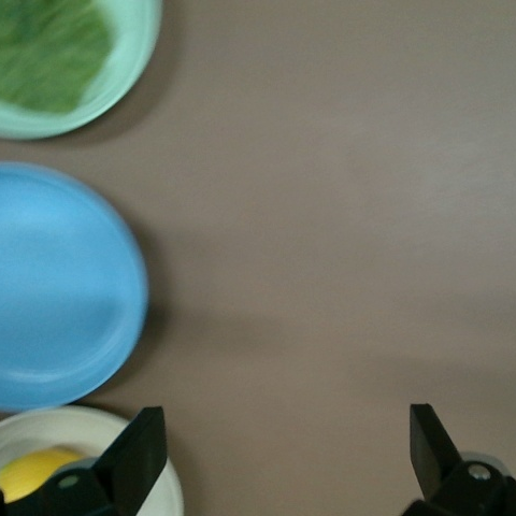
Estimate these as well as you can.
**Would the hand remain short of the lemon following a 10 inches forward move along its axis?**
no

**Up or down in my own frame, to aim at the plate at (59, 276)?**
up

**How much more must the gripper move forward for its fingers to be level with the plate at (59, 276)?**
7.3 inches

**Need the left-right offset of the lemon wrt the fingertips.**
8.9 inches to the left

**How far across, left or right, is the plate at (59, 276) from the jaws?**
7.9 inches to the left

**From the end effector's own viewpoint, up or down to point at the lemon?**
down

